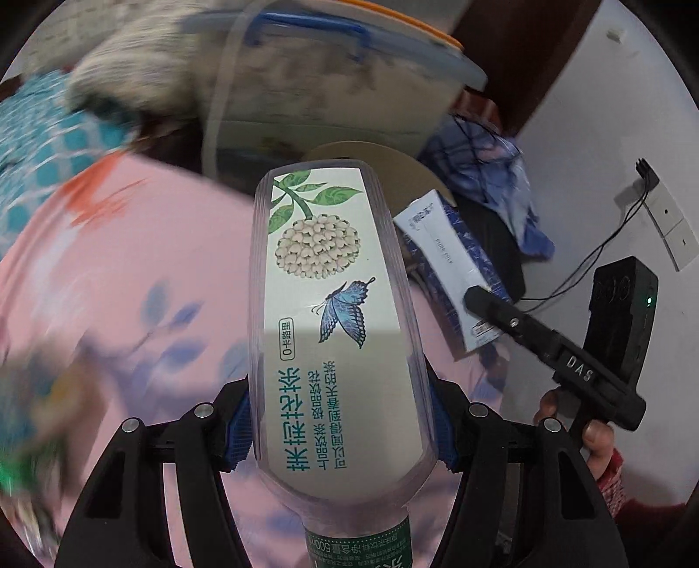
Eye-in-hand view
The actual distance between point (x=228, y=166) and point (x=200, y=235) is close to thirty-three centimetres.
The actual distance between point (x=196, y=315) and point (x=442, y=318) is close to twenty centimetres.
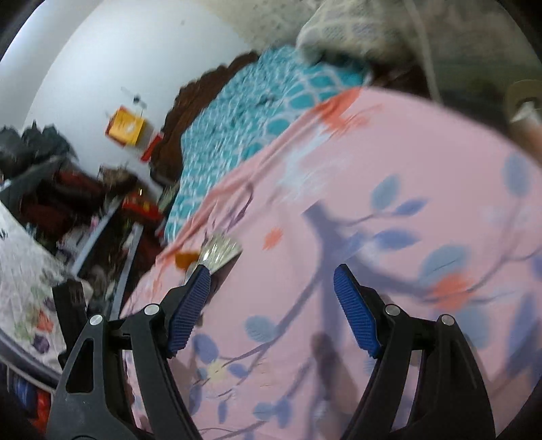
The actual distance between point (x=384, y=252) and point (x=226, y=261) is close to twenty-one centimetres.
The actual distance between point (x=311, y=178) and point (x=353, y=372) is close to twenty-three centimetres.
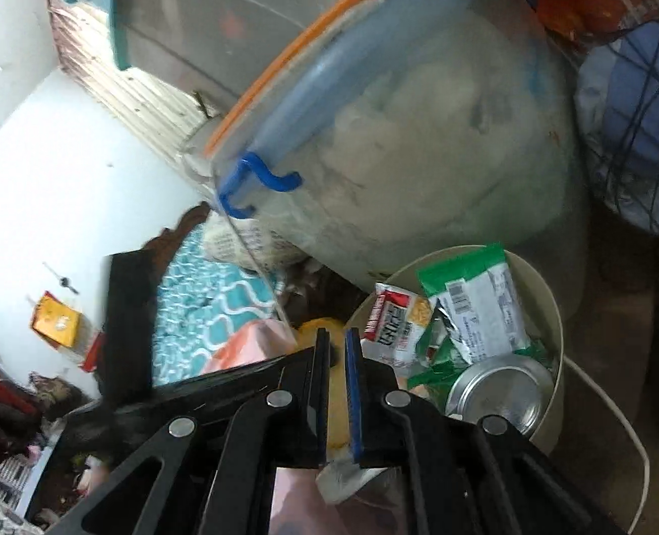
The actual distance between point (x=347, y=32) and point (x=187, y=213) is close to two hundred forty-six centimetres.
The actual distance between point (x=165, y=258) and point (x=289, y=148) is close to two hundred twenty-eight centimetres.
